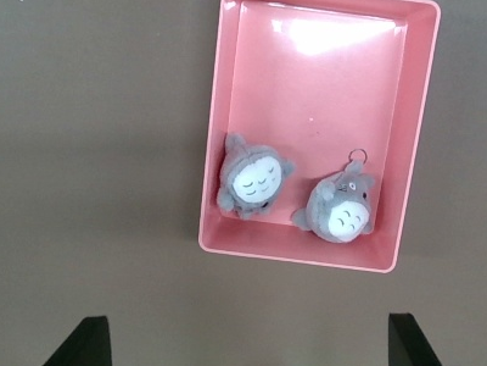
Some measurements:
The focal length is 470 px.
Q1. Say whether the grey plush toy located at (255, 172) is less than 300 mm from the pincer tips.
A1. Nope.

